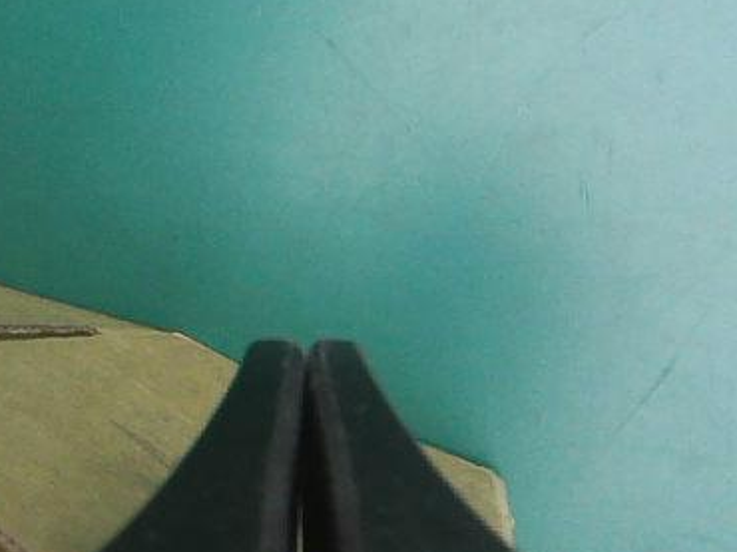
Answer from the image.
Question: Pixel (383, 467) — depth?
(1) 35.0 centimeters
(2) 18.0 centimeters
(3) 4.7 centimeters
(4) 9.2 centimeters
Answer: 4

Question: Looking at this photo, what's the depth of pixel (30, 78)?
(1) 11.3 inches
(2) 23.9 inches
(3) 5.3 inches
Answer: 1

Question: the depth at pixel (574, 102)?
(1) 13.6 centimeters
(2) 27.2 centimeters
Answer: 2

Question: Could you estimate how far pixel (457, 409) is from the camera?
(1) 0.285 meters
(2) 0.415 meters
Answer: 1

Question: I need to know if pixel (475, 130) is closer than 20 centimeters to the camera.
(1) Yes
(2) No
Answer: 2

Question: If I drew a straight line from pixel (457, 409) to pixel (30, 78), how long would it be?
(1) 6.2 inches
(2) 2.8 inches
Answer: 1

